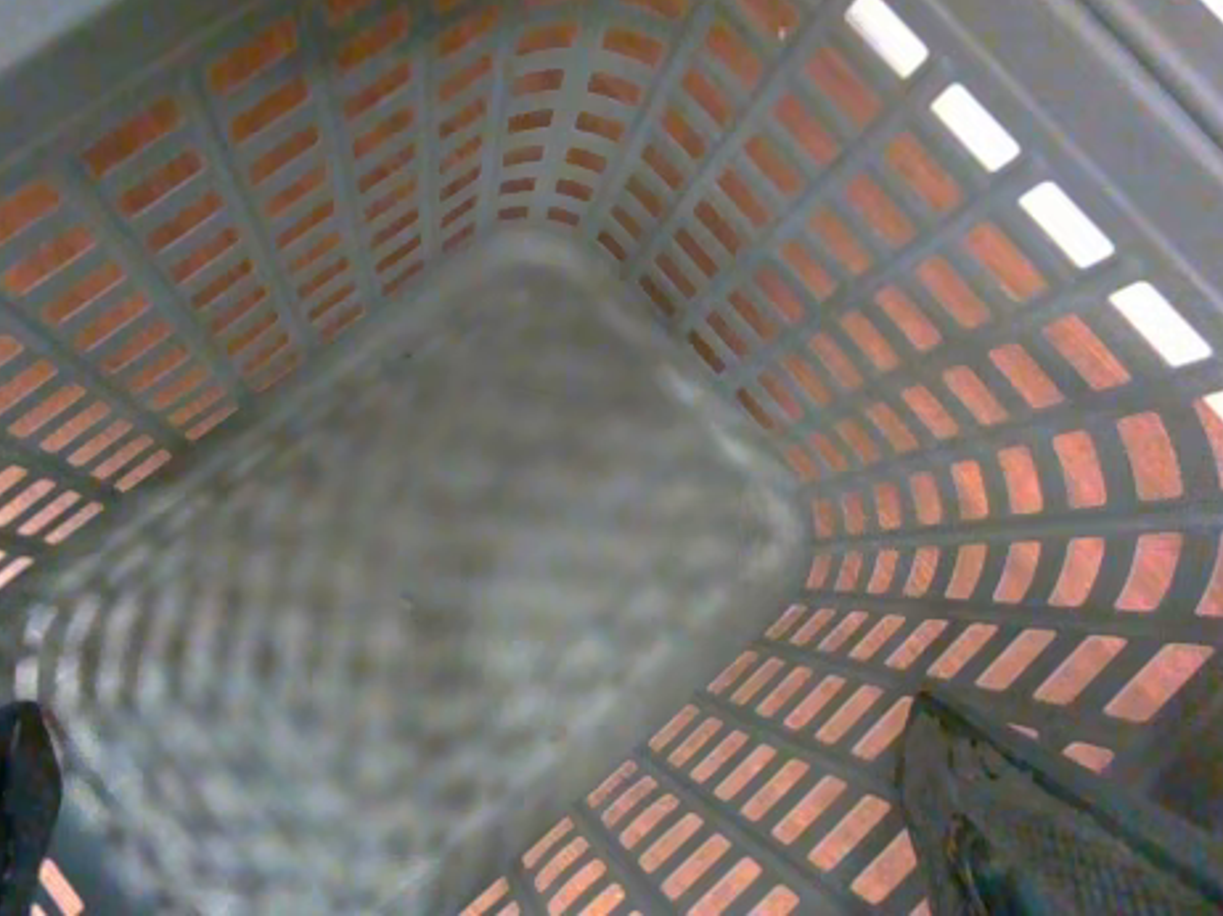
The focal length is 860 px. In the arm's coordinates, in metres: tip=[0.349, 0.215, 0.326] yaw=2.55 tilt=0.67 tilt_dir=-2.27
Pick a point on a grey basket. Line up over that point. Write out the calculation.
Grey basket: pixel (342, 364)
Where the gripper would land: (423, 654)
Gap right in the image ≈ -0.043 m
Gap up in the image ≈ 0.135 m
Image right, in the arm's axes = (cos(yaw), sin(yaw)) = (cos(2.55), sin(2.55)) = (-0.830, 0.558)
Image up, in the arm's axes = (-sin(yaw), cos(yaw)) = (-0.558, -0.830)
Move = gap right * image right + gap up * image up = -0.043 * (-0.830, 0.558) + 0.135 * (-0.558, -0.830) = (-0.040, -0.136) m
New position = tip + move = (0.349, 0.215) + (-0.040, -0.136) = (0.309, 0.079) m
Length of the move = sqrt((-0.040)^2 + (-0.136)^2) = 0.142 m
Already lined up (within 0.02 m)? 0.142 >= 0.02, so no
